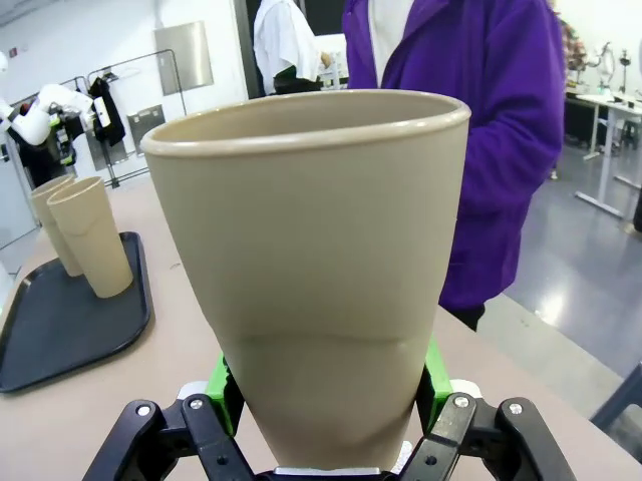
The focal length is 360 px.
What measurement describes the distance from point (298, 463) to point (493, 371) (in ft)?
0.77

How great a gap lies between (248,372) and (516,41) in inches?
19.80

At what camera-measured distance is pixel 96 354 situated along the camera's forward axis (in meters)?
0.34

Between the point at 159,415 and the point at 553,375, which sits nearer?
the point at 159,415

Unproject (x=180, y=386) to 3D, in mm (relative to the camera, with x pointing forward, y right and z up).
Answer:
(312, -140, -130)

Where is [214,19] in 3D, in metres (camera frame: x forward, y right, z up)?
(3.455, -1.286, 2.647)

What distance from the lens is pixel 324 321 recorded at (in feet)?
0.24

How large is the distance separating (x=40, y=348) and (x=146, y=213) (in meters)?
0.40

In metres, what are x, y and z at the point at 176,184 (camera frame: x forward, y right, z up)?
(0.060, -0.027, 0.012)

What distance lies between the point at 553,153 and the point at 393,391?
0.47m

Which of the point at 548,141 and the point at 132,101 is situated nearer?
the point at 548,141

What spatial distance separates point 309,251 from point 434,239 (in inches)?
1.05

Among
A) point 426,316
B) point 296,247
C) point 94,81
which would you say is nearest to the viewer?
point 296,247

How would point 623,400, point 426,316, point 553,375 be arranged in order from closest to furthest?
point 426,316, point 623,400, point 553,375

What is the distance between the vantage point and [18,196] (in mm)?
2954

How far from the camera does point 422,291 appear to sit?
78 millimetres

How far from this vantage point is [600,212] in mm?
2316

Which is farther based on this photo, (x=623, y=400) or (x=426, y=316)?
(x=623, y=400)

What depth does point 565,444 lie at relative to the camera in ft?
0.68

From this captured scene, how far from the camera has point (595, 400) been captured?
1.07 metres

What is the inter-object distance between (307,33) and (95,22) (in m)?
2.69

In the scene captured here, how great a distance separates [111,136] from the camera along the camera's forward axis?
312.0 centimetres

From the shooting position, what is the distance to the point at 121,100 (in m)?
3.30
